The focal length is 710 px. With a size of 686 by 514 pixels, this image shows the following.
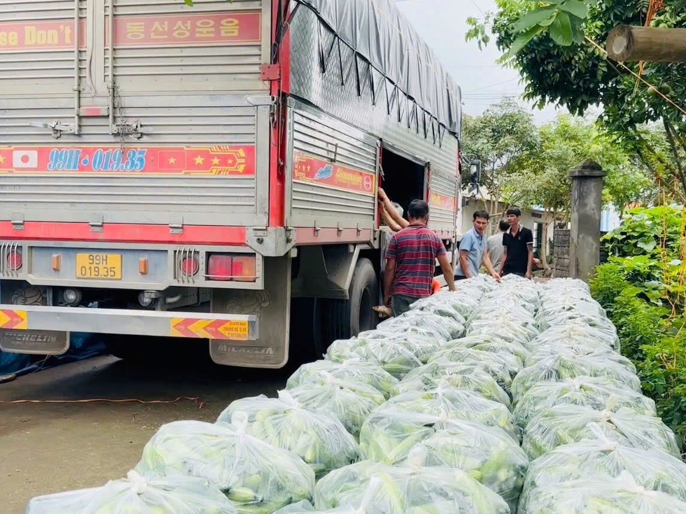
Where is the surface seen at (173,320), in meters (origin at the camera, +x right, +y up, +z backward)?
(-1.15, -0.43, -4.79)

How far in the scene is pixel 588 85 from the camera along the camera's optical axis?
8962 mm

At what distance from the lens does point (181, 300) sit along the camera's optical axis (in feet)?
17.0

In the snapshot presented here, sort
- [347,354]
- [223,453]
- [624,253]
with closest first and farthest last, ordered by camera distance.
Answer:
1. [223,453]
2. [347,354]
3. [624,253]

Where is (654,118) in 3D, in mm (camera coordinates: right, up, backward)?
(3705, 1651, -8530)

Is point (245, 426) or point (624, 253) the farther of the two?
point (624, 253)

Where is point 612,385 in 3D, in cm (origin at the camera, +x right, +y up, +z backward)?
(107, -51, -284)

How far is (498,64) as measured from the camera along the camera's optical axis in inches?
285

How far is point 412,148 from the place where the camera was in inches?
352

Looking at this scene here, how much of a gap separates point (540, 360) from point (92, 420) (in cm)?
334

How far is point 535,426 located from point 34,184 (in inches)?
155

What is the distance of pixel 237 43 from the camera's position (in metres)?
4.68

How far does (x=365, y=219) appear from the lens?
705 centimetres

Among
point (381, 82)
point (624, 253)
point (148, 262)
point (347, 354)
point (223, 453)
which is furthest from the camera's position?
point (624, 253)

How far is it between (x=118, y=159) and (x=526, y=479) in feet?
12.2

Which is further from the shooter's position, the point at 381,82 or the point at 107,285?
the point at 381,82

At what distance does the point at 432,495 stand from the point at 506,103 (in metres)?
26.0

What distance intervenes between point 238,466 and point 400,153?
6.75 metres

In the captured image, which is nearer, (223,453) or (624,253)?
(223,453)

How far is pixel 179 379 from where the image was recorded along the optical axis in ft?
21.1

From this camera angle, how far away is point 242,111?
15.3 ft

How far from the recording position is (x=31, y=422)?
4.99m

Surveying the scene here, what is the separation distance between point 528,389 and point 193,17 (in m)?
3.28
